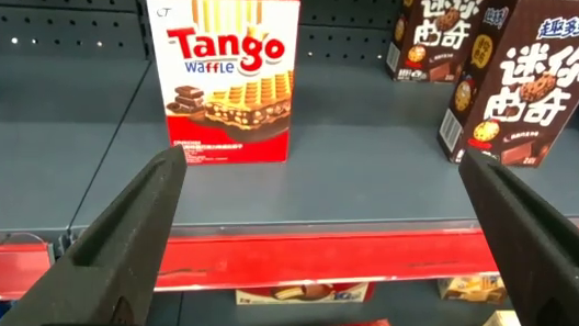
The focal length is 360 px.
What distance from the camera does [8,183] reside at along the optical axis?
286 millimetres

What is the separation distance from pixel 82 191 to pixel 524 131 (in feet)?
1.225

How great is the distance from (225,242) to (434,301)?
586 mm

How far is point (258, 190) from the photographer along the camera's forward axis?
29.4cm

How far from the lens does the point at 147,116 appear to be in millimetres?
372

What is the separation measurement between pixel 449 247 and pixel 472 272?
3.6 centimetres

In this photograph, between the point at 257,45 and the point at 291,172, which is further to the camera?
the point at 291,172

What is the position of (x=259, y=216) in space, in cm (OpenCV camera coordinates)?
(-2.2, 4.1, 27.0)

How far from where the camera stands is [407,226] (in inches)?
10.60

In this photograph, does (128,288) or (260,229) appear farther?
(260,229)

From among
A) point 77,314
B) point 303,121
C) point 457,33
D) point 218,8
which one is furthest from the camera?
point 457,33

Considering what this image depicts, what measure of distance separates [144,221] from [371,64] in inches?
18.69

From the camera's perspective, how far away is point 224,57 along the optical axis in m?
0.255

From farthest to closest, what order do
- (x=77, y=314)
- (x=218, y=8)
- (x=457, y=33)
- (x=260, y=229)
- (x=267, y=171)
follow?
1. (x=457, y=33)
2. (x=267, y=171)
3. (x=260, y=229)
4. (x=218, y=8)
5. (x=77, y=314)

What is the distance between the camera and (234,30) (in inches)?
9.63

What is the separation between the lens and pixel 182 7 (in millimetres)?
231

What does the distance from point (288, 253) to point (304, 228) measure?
0.021m

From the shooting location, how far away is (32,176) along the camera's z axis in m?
0.294

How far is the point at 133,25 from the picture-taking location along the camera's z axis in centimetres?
45.3

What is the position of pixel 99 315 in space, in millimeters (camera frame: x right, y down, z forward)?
(-36, 29, 68)

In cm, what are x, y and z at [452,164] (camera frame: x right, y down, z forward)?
(15.6, 0.1, 33.9)

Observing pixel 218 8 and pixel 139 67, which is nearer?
pixel 218 8

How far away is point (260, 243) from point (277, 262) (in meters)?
0.022
